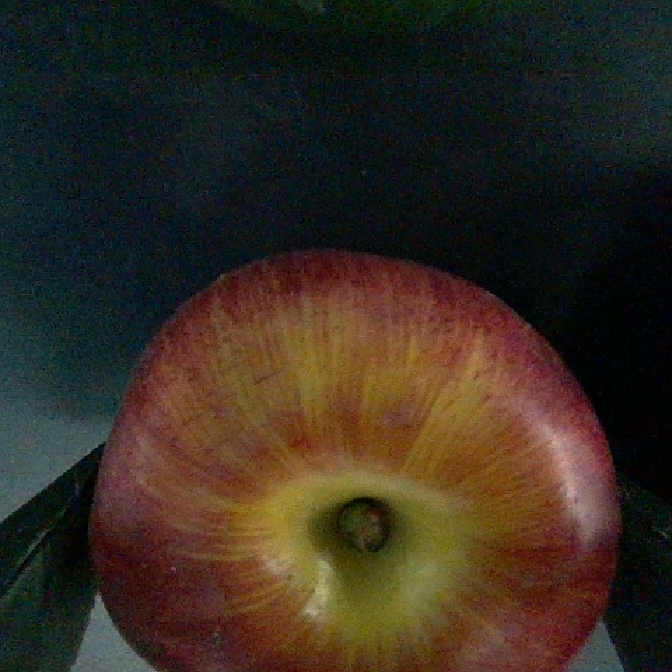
Q1. Work out how far the apple at 357,472 is from the camera's viewpoint.
a: 14.7 cm b: 3.1 cm c: 32.2 cm d: 6.7 cm
A1. d

